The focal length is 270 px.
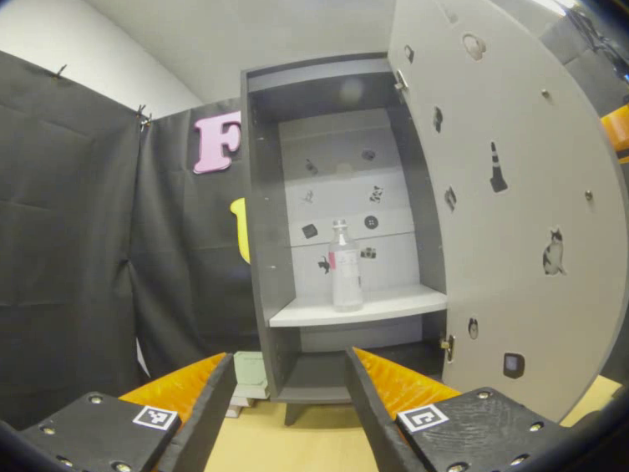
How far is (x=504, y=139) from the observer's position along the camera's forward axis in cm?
21.3

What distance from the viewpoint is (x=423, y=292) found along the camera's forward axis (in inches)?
22.95

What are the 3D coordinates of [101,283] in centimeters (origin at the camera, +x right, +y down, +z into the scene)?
(-86.5, 24.3, 82.6)

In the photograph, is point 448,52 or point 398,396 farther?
point 448,52

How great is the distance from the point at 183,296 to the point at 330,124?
95.8cm

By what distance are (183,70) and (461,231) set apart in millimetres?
2989

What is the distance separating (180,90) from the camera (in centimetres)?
214.0

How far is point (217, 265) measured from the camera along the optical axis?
1.008m

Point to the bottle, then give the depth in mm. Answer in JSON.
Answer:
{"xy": [346, 266], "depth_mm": 513}

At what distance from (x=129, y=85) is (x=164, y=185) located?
1289 mm

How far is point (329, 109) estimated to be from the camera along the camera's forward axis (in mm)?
767

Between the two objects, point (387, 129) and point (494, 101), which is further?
point (387, 129)

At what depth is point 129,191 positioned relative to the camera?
1.074 meters

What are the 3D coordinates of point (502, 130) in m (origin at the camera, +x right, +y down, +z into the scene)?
(0.204, -0.120, 0.210)

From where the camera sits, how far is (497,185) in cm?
25.1

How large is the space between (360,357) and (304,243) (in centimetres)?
64.9

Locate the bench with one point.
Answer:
[300,459]

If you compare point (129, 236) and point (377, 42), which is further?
point (377, 42)

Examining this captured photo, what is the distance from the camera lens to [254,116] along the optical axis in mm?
572
